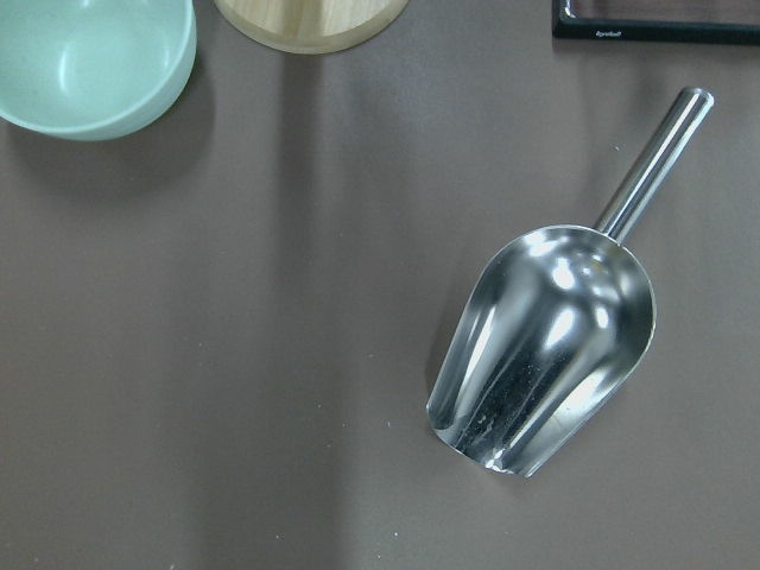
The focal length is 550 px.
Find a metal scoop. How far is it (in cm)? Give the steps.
Pixel: (555, 327)
Opposite edges: (538, 229), (650, 341)
Span in pixels = √((650 − 538)² + (341 − 229)²) = 158 px
Physical span ≈ 8.4 cm
Distance = focal length × physical span ÷ span in pixels = 550 × 8.4 ÷ 158 = 29.2 cm
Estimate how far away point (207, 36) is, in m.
0.362
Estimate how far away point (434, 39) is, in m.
0.359
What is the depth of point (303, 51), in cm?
35.8
